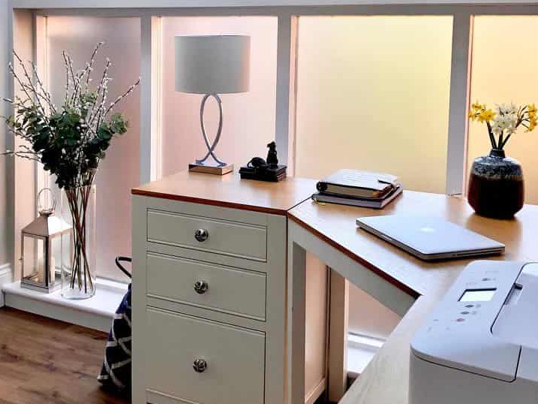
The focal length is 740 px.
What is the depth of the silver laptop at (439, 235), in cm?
178.7
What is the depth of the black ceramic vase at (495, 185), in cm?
210.5
